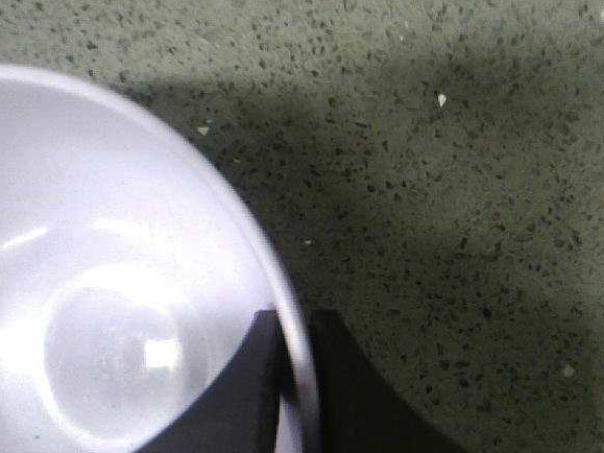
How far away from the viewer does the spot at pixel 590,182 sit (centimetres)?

~15.1 centimetres

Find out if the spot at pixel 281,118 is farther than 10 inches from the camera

no

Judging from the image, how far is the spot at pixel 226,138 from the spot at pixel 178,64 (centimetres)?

~2.8 centimetres

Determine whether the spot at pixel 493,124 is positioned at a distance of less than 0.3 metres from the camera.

yes

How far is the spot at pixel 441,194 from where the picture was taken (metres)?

~0.153 metres

